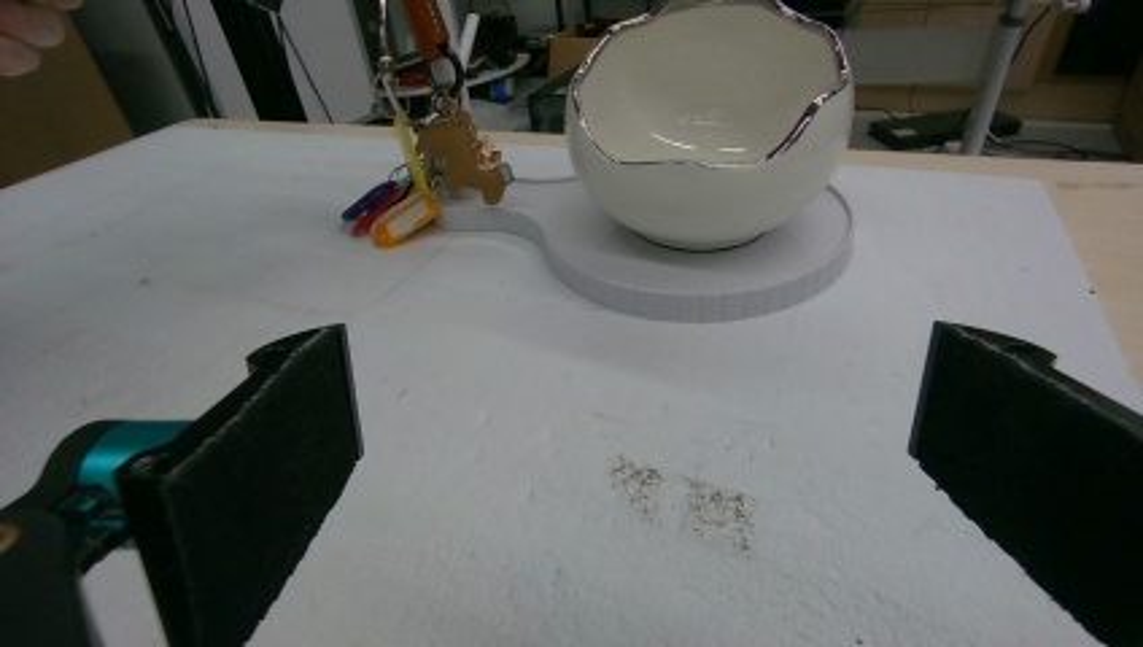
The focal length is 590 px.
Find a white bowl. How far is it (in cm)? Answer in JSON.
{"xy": [713, 93], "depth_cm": 31.8}
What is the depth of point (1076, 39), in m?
1.927
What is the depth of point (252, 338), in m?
0.295
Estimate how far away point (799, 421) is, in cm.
21.7
